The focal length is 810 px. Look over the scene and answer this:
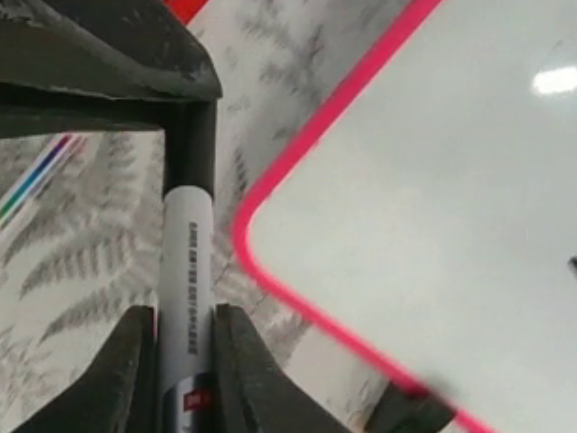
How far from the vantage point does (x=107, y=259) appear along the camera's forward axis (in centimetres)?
29.2

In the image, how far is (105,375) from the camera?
4.07 inches

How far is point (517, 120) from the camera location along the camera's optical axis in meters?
0.242

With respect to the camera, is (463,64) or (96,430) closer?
(96,430)

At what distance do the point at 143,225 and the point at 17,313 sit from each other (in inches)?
2.19

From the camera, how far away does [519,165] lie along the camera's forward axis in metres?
0.249

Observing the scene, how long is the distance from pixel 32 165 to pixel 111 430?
0.210m

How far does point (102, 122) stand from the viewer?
16.7 centimetres

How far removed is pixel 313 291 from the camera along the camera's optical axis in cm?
28.4

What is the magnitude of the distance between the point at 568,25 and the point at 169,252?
0.448 feet

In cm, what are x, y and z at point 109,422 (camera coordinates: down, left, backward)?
(2.3, 2.0, -8.8)

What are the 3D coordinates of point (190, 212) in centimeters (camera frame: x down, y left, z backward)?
(-0.1, 1.9, -15.4)

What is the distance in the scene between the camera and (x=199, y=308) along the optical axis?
0.137 metres

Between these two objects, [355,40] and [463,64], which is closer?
[463,64]

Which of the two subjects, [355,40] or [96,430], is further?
[355,40]

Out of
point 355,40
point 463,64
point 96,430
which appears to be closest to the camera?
point 96,430

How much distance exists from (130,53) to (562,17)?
0.128m

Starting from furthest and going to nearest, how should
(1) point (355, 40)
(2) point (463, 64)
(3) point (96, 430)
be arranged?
1. (1) point (355, 40)
2. (2) point (463, 64)
3. (3) point (96, 430)

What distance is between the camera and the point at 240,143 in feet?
1.029

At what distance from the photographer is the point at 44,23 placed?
12.2cm

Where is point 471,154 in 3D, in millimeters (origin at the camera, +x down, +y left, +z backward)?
(-18, -53, -250)

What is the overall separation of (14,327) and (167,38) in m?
0.153
